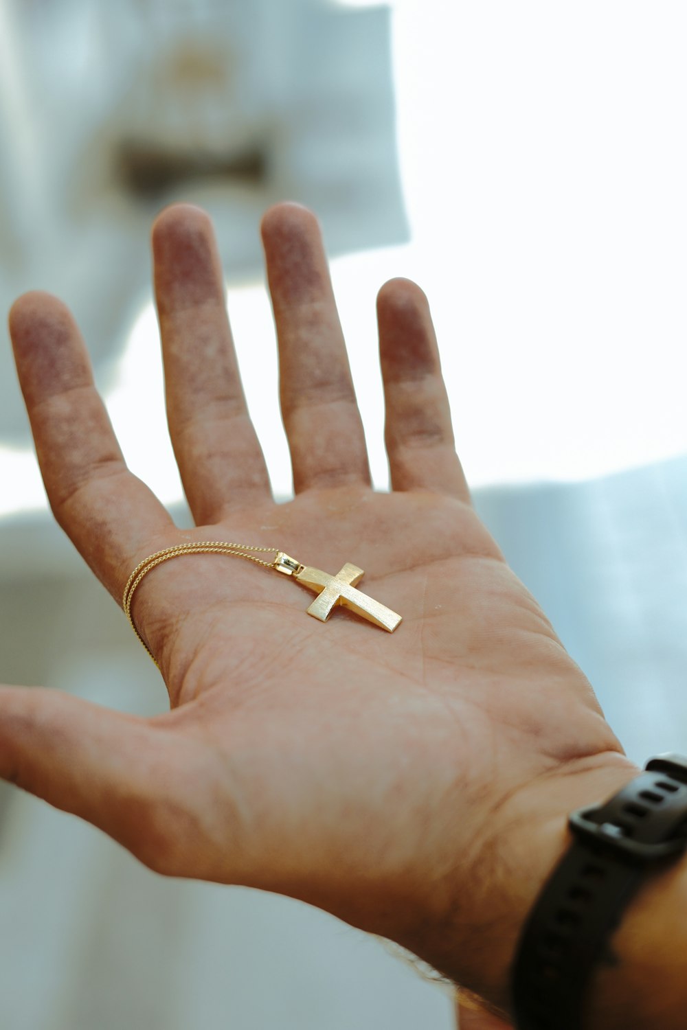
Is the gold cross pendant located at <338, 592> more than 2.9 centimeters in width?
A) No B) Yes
A
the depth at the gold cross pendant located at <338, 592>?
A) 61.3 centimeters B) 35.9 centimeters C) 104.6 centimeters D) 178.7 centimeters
B
